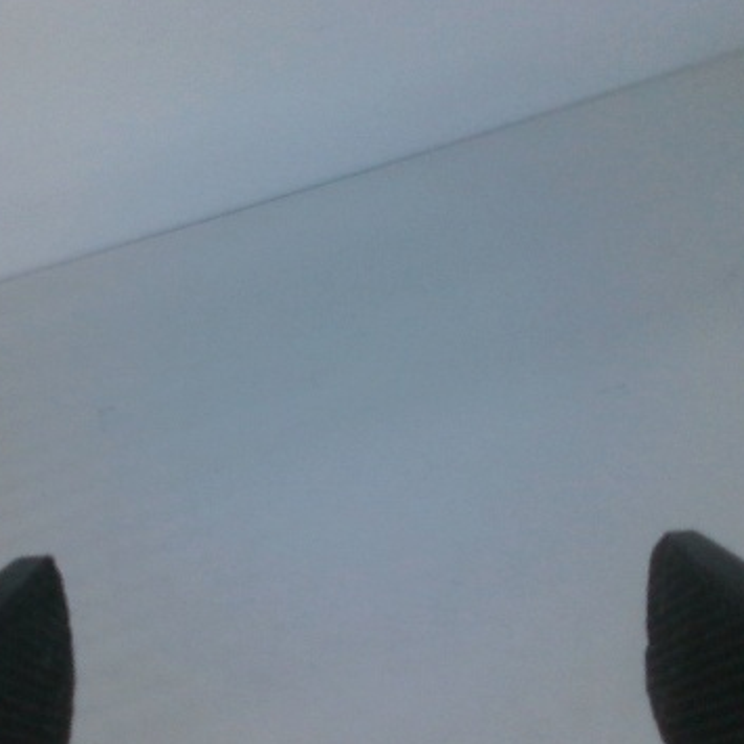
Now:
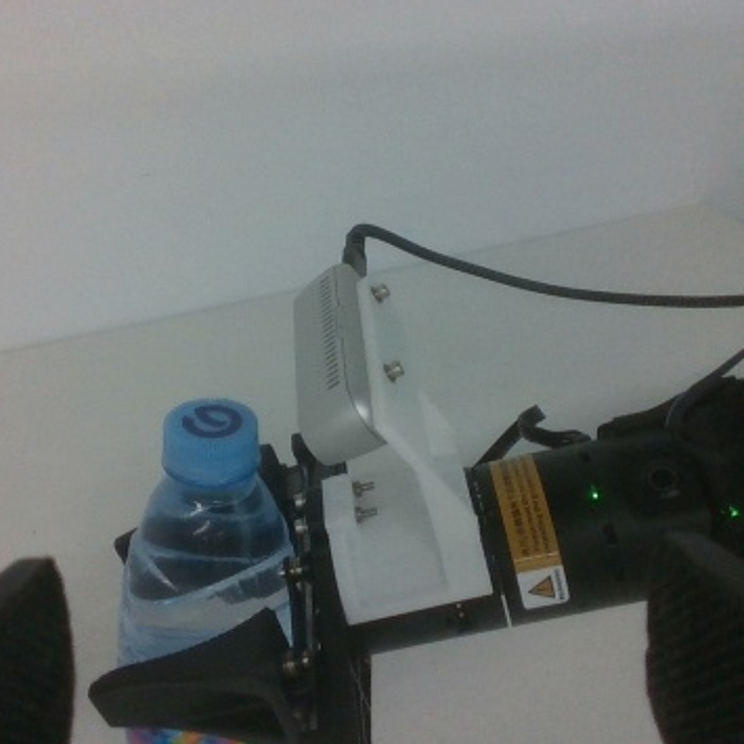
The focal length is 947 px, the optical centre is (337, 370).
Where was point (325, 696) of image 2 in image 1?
moved
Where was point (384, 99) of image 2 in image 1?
out of view
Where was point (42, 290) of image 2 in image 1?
[215, 168]
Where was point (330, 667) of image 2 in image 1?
moved
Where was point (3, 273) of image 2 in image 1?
[172, 156]
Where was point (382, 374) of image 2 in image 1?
moved
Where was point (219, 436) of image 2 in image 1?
moved
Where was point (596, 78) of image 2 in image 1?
out of view
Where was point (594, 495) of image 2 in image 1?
moved
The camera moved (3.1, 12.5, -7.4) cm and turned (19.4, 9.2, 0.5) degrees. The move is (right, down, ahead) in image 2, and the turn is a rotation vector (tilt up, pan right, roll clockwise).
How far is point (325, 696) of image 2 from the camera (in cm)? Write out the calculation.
Match in image 1: it moved, so can't triangulate
Depth by eye ≈ 29.4 cm
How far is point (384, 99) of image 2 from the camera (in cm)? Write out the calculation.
Match in image 1: out of view, so can't triangulate
Depth by eye ≈ 67.8 cm
